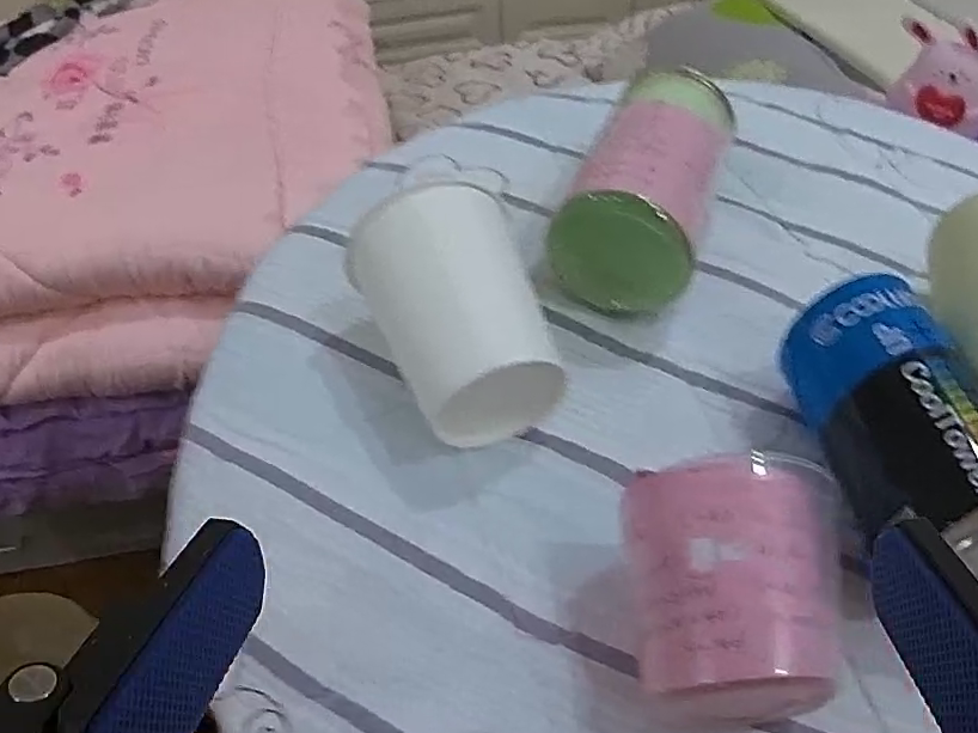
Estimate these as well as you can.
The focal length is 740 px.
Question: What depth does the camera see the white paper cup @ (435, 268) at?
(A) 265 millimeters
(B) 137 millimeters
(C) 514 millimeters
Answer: A

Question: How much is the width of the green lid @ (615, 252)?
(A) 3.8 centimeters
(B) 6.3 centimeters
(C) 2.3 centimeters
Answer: B

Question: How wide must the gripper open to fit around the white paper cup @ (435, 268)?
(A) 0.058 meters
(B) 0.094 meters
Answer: A

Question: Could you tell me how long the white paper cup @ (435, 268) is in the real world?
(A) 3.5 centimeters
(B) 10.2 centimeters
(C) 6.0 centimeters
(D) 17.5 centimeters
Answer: B

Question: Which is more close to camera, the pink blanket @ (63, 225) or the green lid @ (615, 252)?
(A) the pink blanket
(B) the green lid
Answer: B

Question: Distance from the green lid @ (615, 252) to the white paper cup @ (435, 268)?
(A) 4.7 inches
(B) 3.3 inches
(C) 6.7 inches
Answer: B

